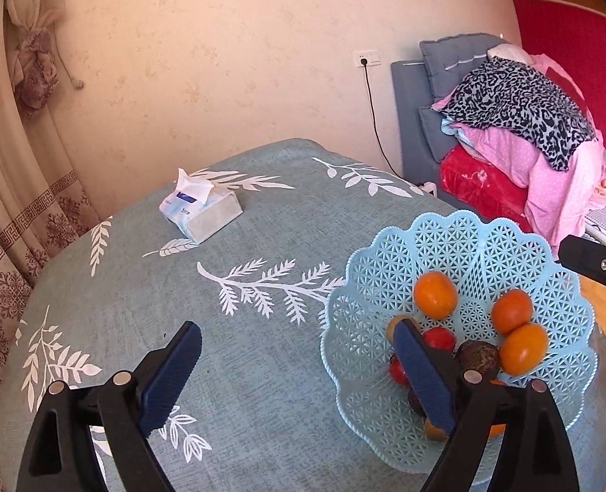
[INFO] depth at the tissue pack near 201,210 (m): 0.35
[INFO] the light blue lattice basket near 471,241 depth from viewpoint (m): 0.21
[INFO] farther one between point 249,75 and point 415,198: point 249,75
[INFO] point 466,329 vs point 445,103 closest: point 466,329
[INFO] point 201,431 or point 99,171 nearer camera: point 201,431
